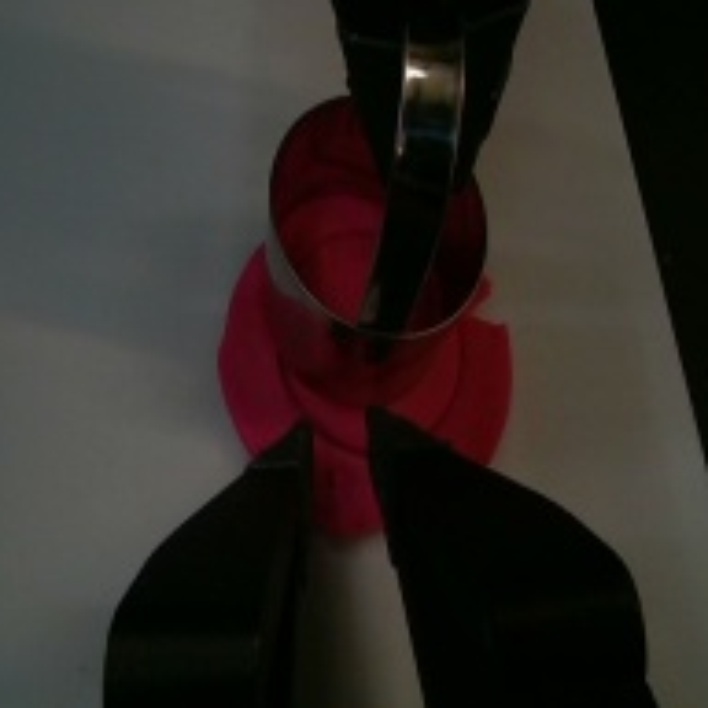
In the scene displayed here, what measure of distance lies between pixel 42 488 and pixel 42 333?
0.04m

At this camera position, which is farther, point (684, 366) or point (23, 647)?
point (684, 366)

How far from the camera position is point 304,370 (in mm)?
142

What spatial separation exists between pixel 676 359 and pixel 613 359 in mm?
22

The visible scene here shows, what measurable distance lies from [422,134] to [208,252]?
8.8 centimetres

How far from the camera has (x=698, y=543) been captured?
0.557ft

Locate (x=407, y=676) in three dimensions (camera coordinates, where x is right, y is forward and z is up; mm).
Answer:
(13, 146, -61)

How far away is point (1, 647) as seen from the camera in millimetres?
136

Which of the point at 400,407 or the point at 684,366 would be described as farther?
the point at 684,366

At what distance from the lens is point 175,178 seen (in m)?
0.18

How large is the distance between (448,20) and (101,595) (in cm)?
12.9

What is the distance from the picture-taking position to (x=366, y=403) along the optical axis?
0.469 feet

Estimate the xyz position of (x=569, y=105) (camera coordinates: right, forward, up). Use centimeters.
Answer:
(8.1, 21.7, 7.0)

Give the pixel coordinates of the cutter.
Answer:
[311,241]

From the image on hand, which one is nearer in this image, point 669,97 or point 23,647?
point 23,647

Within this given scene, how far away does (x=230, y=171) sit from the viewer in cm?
18.8

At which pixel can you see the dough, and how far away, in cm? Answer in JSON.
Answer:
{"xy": [296, 396], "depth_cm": 14.6}

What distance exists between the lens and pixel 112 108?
19.0 centimetres

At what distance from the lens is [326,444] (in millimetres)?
145
